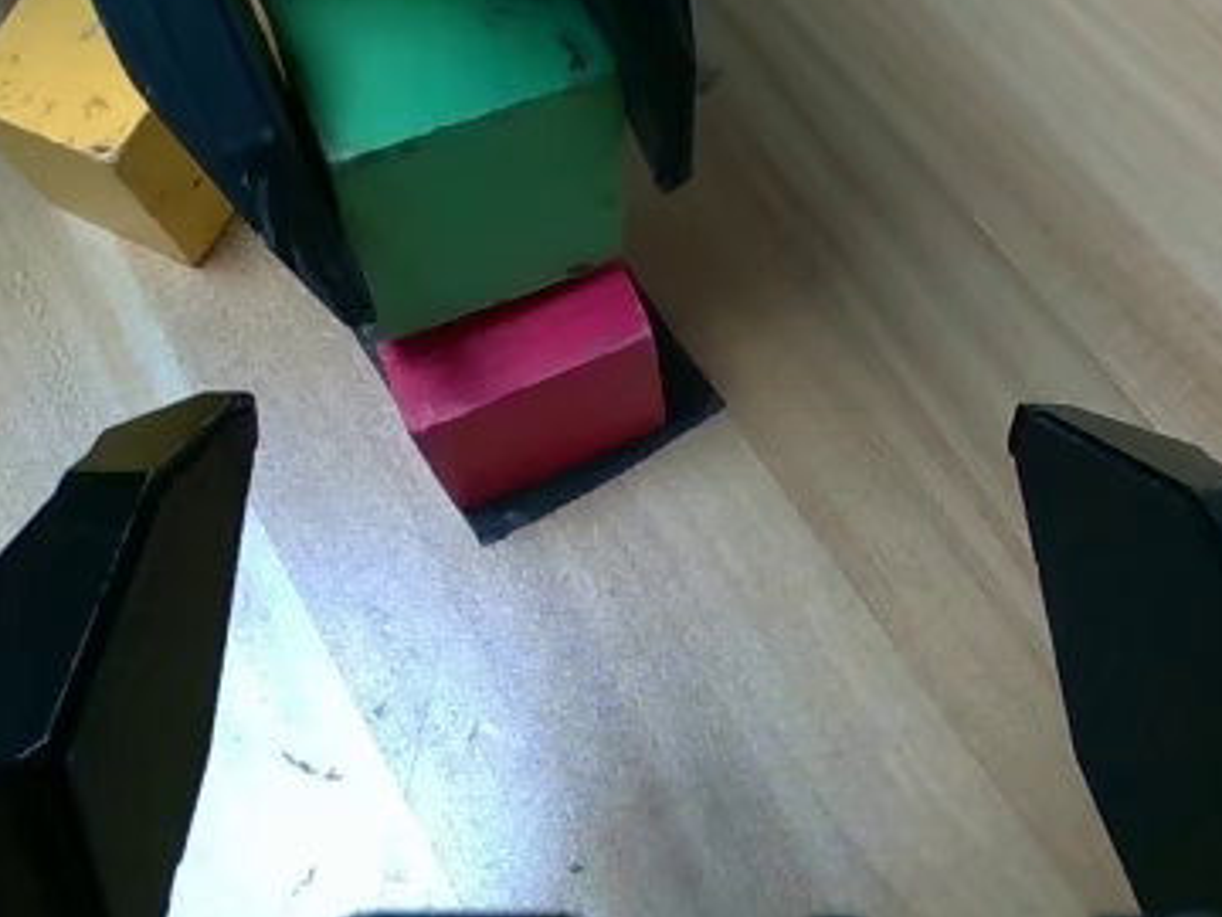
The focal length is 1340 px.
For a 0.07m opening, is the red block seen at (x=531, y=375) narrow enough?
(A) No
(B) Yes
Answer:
B
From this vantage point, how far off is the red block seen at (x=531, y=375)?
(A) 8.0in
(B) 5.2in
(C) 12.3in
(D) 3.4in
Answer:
A
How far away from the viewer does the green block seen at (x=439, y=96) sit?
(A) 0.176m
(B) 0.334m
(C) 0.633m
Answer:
A
